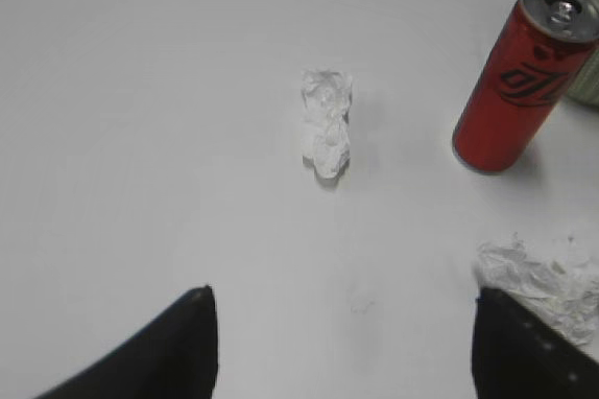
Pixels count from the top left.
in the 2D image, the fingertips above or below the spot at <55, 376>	above
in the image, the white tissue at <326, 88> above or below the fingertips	above
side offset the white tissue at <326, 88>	left 1.1 cm
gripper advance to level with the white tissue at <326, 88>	31.9 cm
